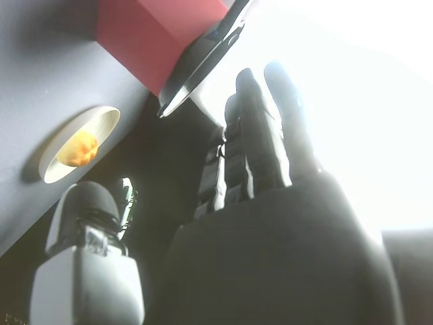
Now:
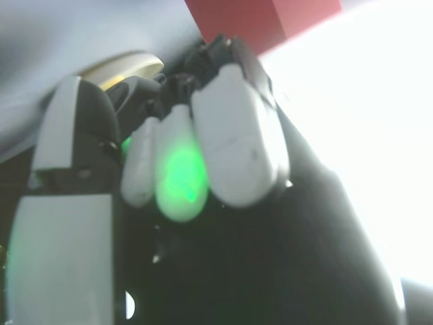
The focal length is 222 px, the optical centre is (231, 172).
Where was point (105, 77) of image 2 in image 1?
[69, 134]
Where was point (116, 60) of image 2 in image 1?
[75, 118]
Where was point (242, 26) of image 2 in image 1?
[151, 49]
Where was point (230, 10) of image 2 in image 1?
[138, 41]
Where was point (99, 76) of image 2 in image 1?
[63, 135]
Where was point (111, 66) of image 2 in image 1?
[72, 124]
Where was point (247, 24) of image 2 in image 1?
[154, 47]
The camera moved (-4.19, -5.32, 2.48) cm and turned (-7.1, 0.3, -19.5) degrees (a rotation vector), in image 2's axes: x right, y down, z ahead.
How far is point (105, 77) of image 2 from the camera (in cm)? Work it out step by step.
Same point in image 1: (69, 134)
Lens distortion: small
With the camera's turn undone = (69, 134) rotated by (7.1, -0.3, 19.5) degrees = (88, 50)
Parallax in y = 50 - 77 = -27 px
Pixels from centre = 50 - 172 = -122 px
Depth = (focal length * move down - pixels from centre * move ahead) / parallax = (222 * (-5.32) - (-122) * 2.48) / (-27) = (-1181.04 - (-302.56)) / (-27) = -878.48 / (-27) = 32.5 cm
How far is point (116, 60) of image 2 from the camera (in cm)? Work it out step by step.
Same point in image 1: (75, 118)
Lens distortion: small
With the camera's turn undone = (75, 118) rotated by (7.1, -0.3, 19.5) degrees = (98, 35)
Parallax in y = 35 - 60 = -25 px
Pixels from centre = 35 - 172 = -137 px
Depth = (focal length * move down - pixels from centre * move ahead) / parallax = (222 * (-5.32) - (-137) * 2.48) / (-25) = (-1181.04 - (-339.76)) / (-25) = -841.28 / (-25) = 33.7 cm
